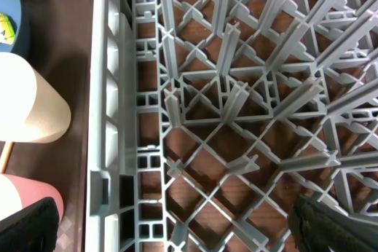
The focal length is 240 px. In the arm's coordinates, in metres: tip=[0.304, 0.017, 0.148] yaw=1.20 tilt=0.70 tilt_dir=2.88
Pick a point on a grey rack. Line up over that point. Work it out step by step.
Grey rack: pixel (231, 131)
Going straight down, the gripper lands at: (184, 202)
Error right in the picture ≈ 0.052 m
Error up in the picture ≈ 0.075 m
Picture right, in the arm's axes = (cos(yaw), sin(yaw)) = (cos(1.20), sin(1.20)) = (0.362, 0.932)
Picture up, in the arm's axes = (-sin(yaw), cos(yaw)) = (-0.932, 0.362)
Move = error right × picture right + error up × picture up = 0.052 × (0.362, 0.932) + 0.075 × (-0.932, 0.362) = (-0.051, 0.076) m
Goal = tip + move = (0.304, 0.017) + (-0.051, 0.076) = (0.253, 0.093) m
Length of the move = √((-0.051)² + 0.076²) = 0.092 m
Lined up before the move (within 0.02 m)? 0.092 ≥ 0.02, so no
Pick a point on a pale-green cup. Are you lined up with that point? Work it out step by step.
Pale-green cup: pixel (8, 98)
Going straight down, the gripper lands at: (184, 202)
Error right in the picture ≈ -0.141 m
Error up in the picture ≈ 0.084 m
Picture right, in the arm's axes = (cos(yaw), sin(yaw)) = (cos(1.20), sin(1.20)) = (0.362, 0.932)
Picture up, in the arm's axes = (-sin(yaw), cos(yaw)) = (-0.932, 0.362)
Move = error right × picture right + error up × picture up = -0.141 × (0.362, 0.932) + 0.084 × (-0.932, 0.362) = (-0.129, -0.101) m
Goal = tip + move = (0.304, 0.017) + (-0.129, -0.101) = (0.175, -0.084) m
Length of the move = √((-0.129)² + (-0.101)²) = 0.164 m
Lined up (within 0.02 m)? 0.164 ≥ 0.02, so no
